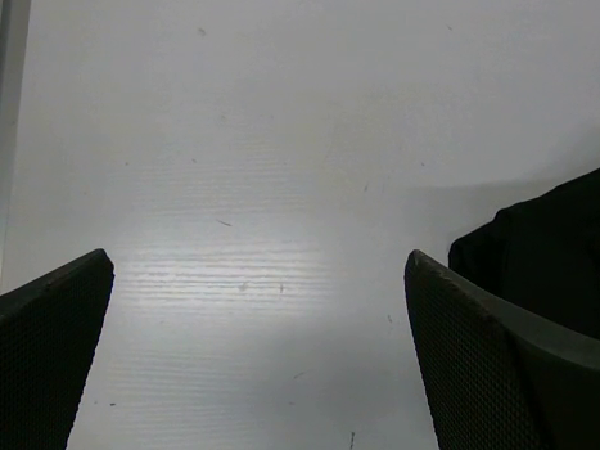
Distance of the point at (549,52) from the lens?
around 431 mm

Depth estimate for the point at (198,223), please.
around 395 mm

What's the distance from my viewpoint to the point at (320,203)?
around 401 mm

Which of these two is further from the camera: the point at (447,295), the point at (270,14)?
the point at (270,14)

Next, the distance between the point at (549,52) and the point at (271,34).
around 237 mm

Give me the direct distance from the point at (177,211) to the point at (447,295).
around 312 mm

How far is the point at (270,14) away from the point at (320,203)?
around 172 mm

